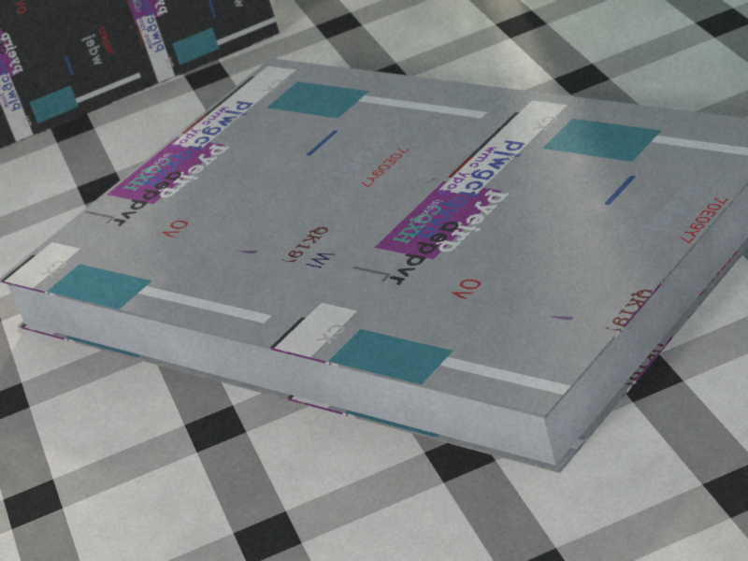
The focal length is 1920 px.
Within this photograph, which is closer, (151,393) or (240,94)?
(151,393)

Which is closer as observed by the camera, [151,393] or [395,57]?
[151,393]

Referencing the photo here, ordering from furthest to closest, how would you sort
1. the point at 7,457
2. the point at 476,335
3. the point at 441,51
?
the point at 441,51
the point at 7,457
the point at 476,335

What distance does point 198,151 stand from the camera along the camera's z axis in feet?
2.259

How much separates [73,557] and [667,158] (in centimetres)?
22.1

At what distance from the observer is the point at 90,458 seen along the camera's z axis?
0.586m

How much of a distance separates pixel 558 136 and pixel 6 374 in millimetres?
199

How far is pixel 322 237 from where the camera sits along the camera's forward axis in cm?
61.9

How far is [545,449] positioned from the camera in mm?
525

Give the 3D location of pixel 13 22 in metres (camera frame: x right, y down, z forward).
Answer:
(-0.141, -0.101, 0.756)

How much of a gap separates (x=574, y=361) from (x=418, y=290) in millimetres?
67

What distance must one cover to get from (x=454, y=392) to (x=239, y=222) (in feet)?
0.444

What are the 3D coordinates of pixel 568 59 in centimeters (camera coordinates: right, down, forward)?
(7.3, -8.3, 72.0)

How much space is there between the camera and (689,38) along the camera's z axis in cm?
71.0

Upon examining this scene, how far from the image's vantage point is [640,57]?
708 mm

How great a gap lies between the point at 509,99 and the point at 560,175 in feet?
0.193

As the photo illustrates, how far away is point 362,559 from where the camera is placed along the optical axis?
51.6 cm

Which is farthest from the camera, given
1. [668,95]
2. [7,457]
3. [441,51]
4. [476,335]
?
[441,51]

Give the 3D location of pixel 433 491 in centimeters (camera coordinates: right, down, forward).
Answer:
(1.6, 5.8, 53.2)

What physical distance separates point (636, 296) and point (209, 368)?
0.140 metres

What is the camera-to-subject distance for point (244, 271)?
61.3 centimetres

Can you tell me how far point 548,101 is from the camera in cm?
65.5
